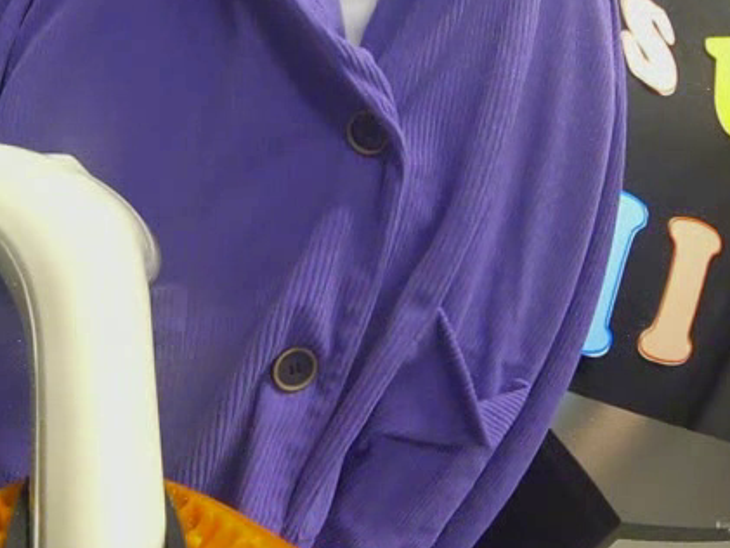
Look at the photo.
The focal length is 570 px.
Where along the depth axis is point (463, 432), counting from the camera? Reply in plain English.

Point (463, 432) sits about 26.9 cm away.

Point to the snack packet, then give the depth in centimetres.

The camera can't see the snack packet from here.

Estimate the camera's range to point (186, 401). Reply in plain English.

Depth: 23.8 cm.

